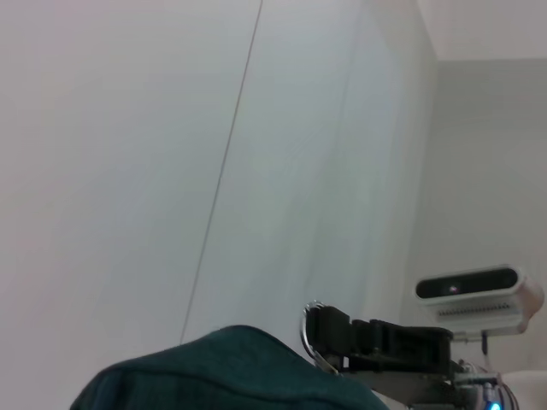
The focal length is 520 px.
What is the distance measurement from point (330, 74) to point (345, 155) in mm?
196

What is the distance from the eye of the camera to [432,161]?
6.076 ft

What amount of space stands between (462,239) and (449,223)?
0.224ft

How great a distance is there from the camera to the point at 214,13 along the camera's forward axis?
717mm

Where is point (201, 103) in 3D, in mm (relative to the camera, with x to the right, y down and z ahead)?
(-90, -140, 704)

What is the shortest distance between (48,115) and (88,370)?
0.908 ft

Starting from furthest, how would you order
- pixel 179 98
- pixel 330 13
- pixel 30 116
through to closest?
pixel 330 13 > pixel 179 98 > pixel 30 116

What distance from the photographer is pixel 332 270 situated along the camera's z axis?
3.811ft

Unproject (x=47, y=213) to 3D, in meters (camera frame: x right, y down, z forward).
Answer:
(-0.215, 0.005, 0.510)

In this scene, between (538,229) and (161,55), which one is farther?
(538,229)

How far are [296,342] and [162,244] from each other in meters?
0.475

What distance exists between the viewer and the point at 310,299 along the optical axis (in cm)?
107.8

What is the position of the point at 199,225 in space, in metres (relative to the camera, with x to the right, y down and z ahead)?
(-0.096, 0.025, 0.724)

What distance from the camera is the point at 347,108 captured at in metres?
1.156

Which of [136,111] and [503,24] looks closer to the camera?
[136,111]

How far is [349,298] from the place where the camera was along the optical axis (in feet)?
4.197

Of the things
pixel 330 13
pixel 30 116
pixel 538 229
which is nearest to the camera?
pixel 30 116

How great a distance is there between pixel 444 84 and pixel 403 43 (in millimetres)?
517

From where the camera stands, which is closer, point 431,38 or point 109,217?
point 109,217

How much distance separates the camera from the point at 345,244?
122.2 cm

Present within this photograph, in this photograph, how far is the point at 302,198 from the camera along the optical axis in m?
0.997

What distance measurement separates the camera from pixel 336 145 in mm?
1121

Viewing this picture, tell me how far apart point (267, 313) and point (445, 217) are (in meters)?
1.069
